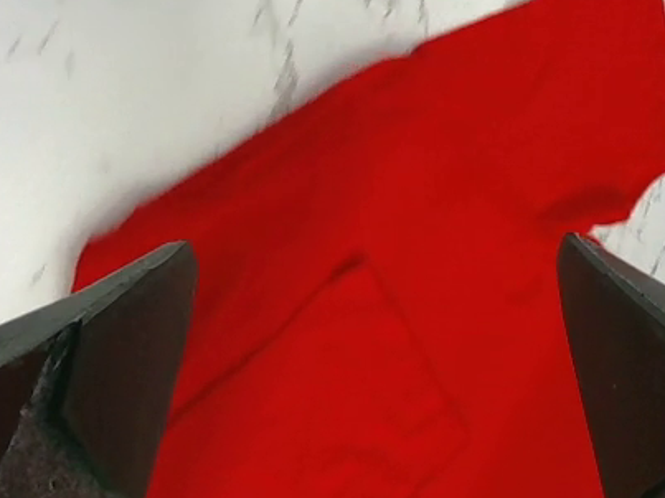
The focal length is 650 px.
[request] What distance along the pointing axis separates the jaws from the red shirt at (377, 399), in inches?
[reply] 2.3 inches.
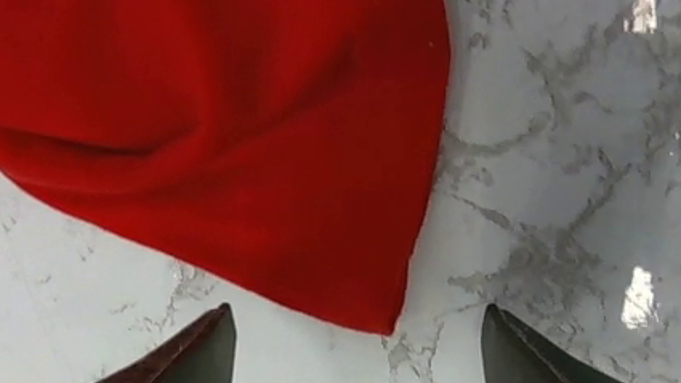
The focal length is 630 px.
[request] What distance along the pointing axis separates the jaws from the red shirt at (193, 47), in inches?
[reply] 1.6 inches.
